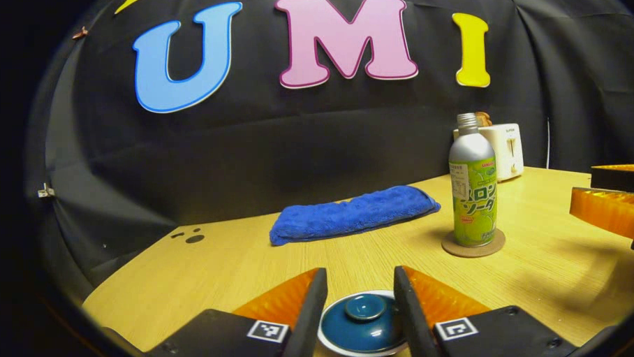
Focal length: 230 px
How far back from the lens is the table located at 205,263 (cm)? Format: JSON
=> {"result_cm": 36.3}
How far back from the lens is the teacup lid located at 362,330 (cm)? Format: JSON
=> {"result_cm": 9.4}
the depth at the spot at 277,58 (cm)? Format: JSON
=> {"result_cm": 46.0}
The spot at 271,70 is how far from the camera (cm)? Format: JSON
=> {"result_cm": 47.0}
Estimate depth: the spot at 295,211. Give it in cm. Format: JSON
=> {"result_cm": 55.5}
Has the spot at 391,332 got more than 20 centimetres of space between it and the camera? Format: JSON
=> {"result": false}
